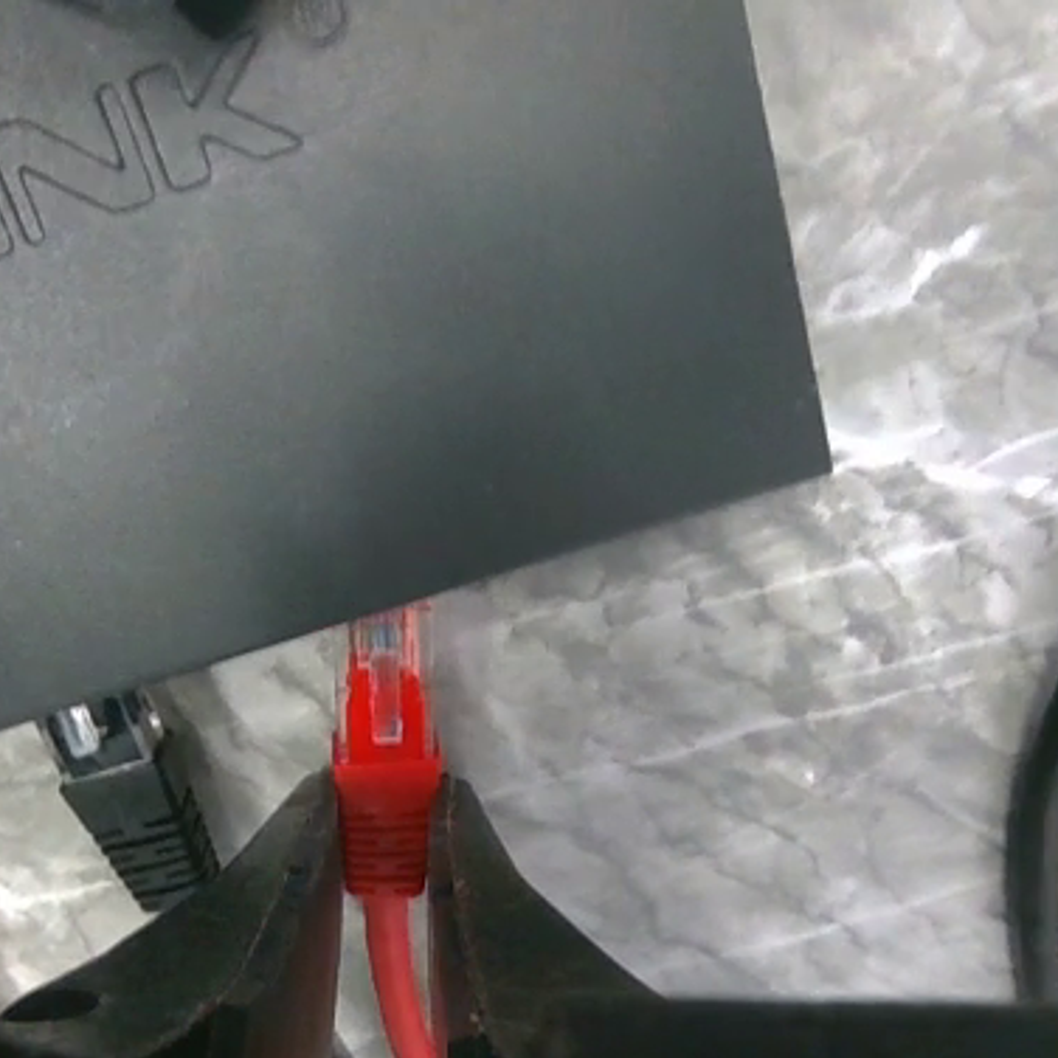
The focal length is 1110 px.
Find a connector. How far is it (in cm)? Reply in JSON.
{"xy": [125, 780], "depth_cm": 13.2}
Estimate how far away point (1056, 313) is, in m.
0.128
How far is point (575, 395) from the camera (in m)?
0.107
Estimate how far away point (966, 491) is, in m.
0.136
